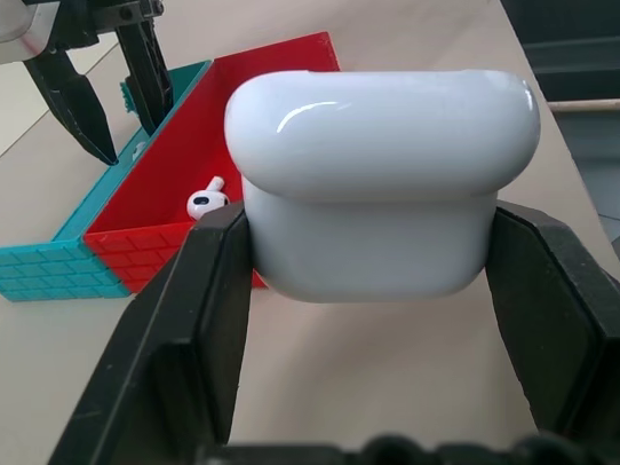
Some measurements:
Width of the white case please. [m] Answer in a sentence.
My estimate is 0.046 metres.

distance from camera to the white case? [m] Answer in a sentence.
I'd estimate 0.073 metres.

